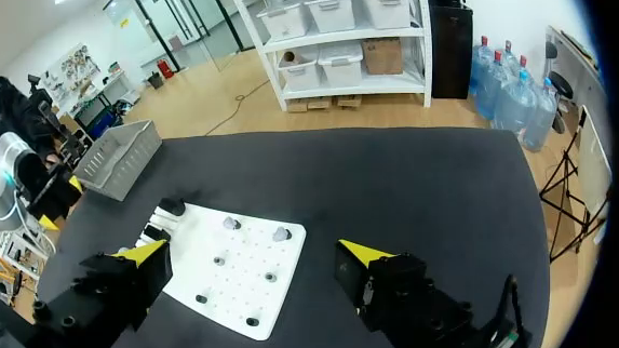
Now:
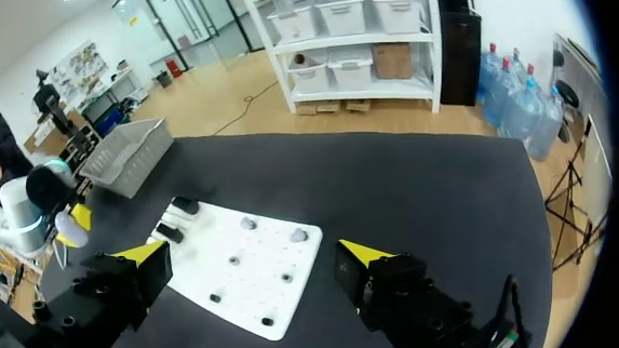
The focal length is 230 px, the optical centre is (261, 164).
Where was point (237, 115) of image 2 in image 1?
[228, 114]
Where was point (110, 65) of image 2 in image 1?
[102, 68]
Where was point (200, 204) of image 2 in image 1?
[186, 205]
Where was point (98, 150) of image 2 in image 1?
[90, 154]
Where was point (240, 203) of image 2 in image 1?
[227, 203]
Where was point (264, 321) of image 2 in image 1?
[248, 321]
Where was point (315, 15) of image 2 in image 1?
[305, 12]
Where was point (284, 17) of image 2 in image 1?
[273, 15]
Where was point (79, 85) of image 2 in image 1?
[71, 89]
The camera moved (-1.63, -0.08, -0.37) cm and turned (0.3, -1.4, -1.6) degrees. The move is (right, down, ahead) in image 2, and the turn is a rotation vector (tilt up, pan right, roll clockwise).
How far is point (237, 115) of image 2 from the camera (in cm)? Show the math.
Same point in image 1: (228, 114)
Lens distortion: small
With the camera's turn undone = (228, 114) rotated by (-0.3, 1.4, 1.6) degrees = (235, 115)
Shift in x = 235 - 237 = -2 px, too small to triangulate
Depth ~ 217.1 cm
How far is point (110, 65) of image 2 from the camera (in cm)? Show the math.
Same point in image 1: (102, 68)
Lens distortion: too large to triangulate
Depth ~ 354.8 cm
